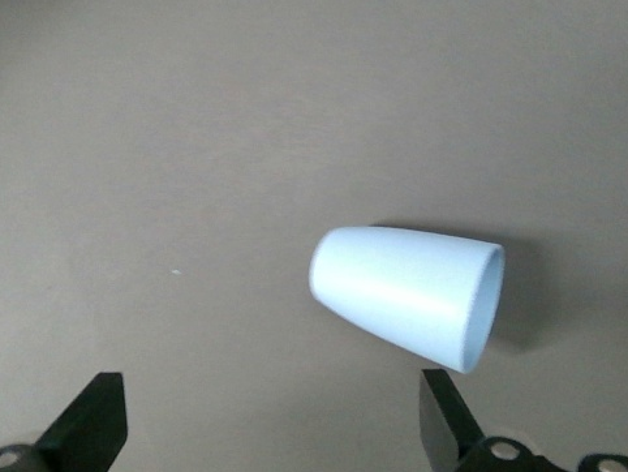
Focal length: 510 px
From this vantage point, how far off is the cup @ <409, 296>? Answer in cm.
28.3

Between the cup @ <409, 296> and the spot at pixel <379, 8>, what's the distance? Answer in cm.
19.1

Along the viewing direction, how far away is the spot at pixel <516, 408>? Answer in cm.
34.1

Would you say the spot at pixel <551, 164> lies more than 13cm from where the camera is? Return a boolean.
True

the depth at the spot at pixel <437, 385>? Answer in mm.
139

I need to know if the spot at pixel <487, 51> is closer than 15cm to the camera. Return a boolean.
False

